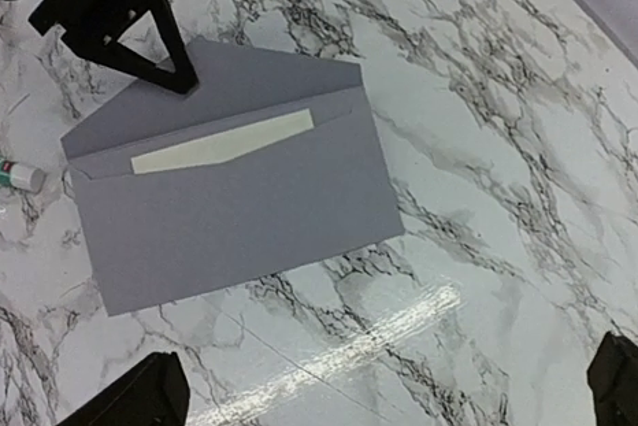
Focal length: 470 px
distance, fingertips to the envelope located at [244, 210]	23.5 cm
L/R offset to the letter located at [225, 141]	10.3 cm to the left
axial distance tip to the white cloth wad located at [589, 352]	White cloth wad not found
